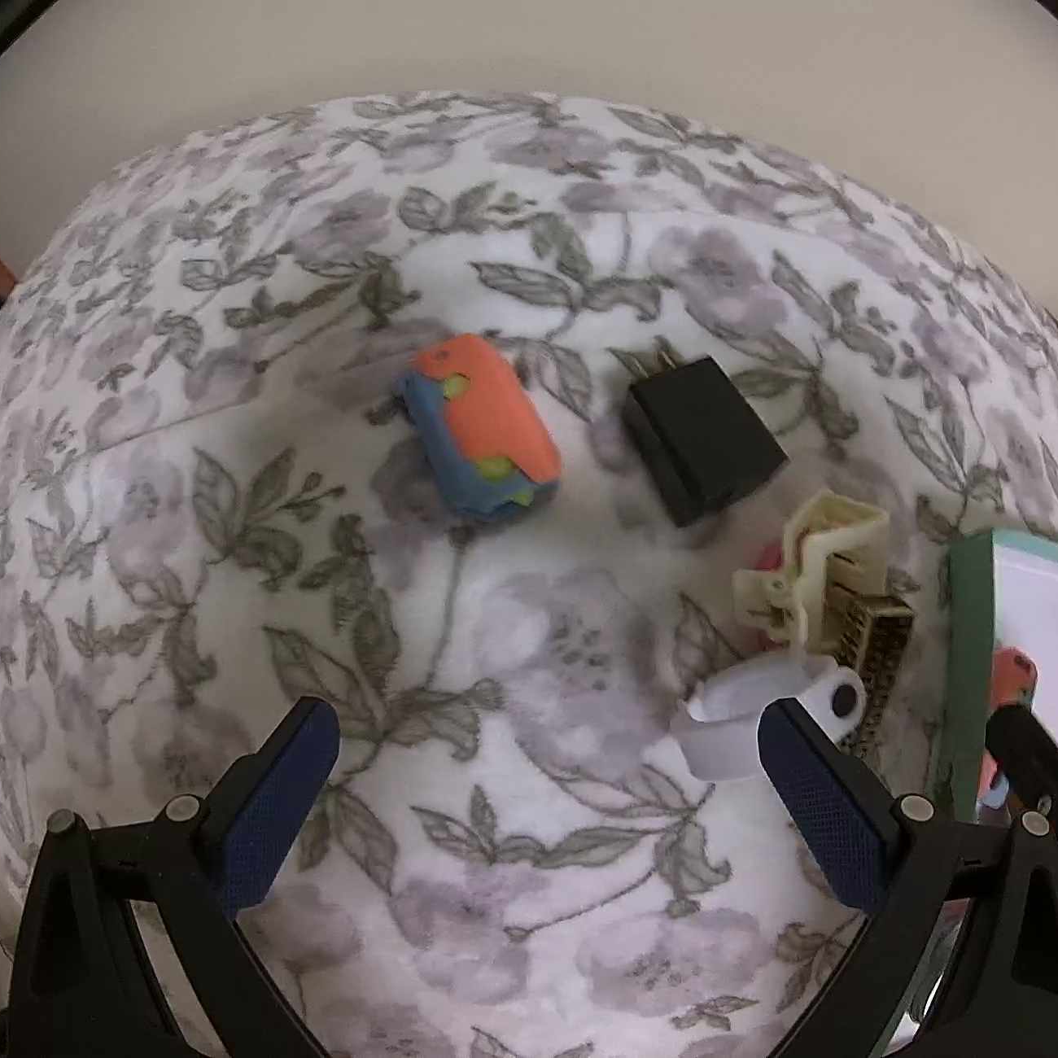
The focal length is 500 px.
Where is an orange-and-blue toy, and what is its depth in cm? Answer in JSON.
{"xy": [483, 433], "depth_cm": 16.8}
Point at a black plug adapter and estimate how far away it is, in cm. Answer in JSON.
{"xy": [701, 439], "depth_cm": 15.9}
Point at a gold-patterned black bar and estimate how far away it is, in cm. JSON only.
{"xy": [877, 650], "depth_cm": 12.8}
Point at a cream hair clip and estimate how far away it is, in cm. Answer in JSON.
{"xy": [812, 570], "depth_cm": 13.6}
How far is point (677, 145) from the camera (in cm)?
23.6
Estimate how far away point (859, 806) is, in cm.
6.5
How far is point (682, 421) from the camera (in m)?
0.161
